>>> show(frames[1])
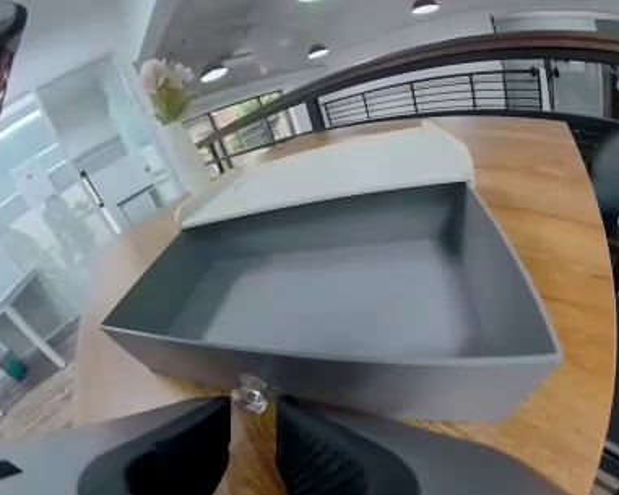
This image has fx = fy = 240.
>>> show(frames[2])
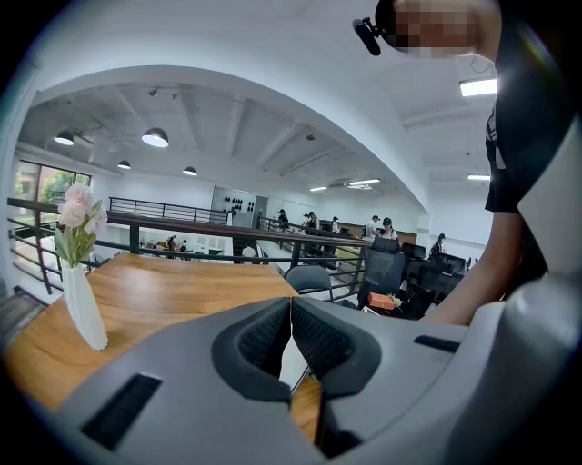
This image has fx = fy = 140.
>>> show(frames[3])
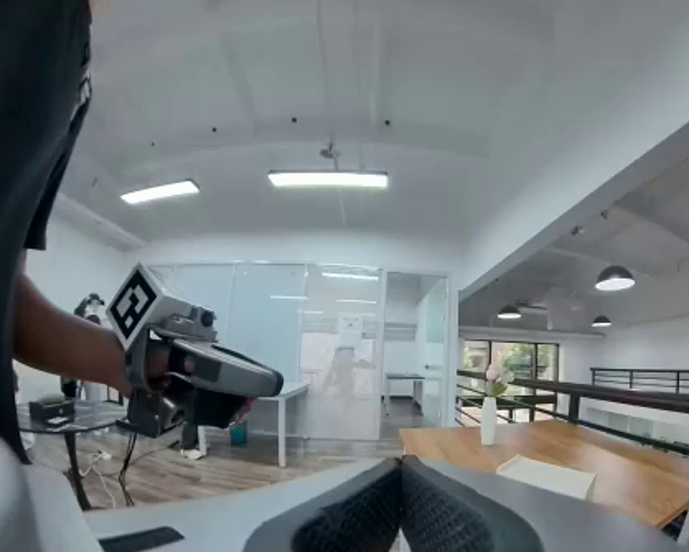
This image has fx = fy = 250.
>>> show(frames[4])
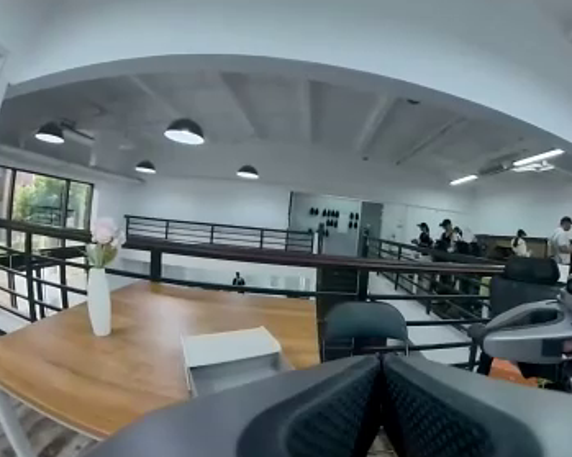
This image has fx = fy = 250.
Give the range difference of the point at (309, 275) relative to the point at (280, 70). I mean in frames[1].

-5867 mm.

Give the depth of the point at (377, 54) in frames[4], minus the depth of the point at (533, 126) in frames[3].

-397 mm.

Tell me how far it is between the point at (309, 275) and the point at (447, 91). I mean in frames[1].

7942 mm.

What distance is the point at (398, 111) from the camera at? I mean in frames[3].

2896 mm.

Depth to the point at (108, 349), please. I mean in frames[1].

210 mm.

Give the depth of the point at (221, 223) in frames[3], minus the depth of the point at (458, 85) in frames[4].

2929 mm.

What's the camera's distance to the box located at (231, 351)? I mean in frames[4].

692 mm.

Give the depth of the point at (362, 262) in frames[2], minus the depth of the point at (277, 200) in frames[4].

-5713 mm.

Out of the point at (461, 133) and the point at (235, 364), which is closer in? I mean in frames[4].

The point at (235, 364).

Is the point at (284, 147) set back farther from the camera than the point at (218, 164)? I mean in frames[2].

No.

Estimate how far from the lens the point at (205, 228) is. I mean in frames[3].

4379 mm.

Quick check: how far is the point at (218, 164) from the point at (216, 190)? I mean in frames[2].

1235 mm.

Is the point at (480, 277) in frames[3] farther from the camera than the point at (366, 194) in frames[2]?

No.

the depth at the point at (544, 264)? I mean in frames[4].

1029 mm.

